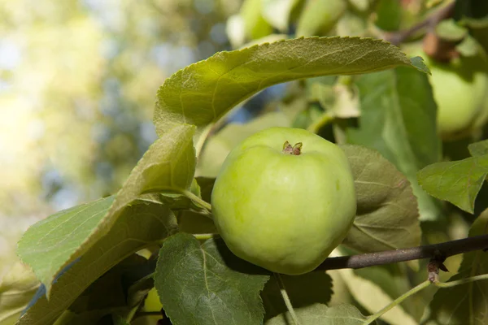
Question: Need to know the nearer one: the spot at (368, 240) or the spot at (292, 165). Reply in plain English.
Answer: The nearer to the camera, of the spot at (368, 240) and the spot at (292, 165), is the spot at (292, 165).

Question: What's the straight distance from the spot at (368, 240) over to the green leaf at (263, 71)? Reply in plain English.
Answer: As the crow flies, the spot at (368, 240) to the green leaf at (263, 71) is 0.112 m.

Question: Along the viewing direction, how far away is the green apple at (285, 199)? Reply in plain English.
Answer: Measured from the camera, the green apple at (285, 199) is 0.294 m away.

